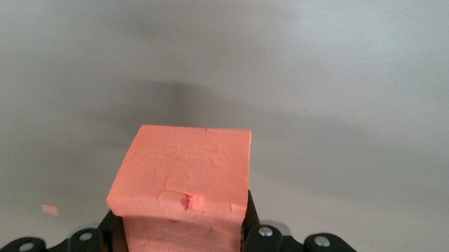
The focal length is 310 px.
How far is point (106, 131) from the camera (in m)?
0.309
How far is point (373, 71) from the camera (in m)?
0.258
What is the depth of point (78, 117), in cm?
31.0
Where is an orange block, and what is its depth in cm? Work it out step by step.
Pixel: (178, 193)
Opposite edges: (107, 201), (246, 208)
Apparent size = √((246 - 107)² + (208 - 201)²) = 139 px
Physical size ≈ 5.7 cm
Distance from the camera = focal length × physical size / apparent size = 310 × 5.7 / 139 = 12.7 cm
